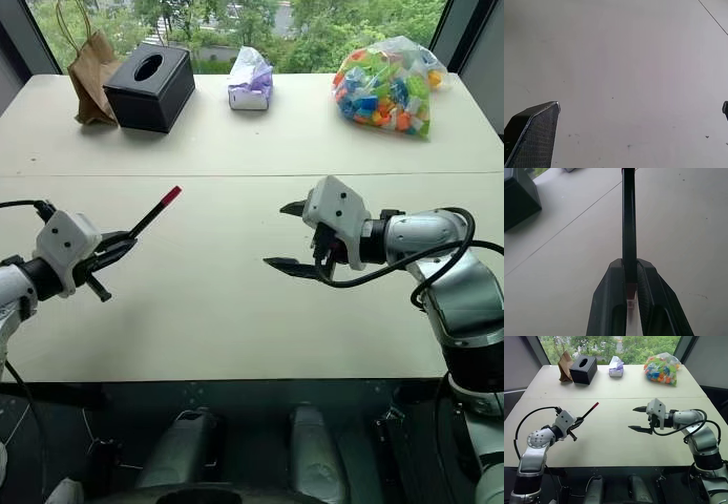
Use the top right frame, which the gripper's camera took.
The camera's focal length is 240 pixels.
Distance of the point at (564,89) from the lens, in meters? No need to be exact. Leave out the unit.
0.24

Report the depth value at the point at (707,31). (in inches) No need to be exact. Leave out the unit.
14

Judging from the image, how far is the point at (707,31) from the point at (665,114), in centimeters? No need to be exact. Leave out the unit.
17

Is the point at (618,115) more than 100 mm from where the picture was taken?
yes

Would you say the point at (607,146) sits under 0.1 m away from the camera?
no

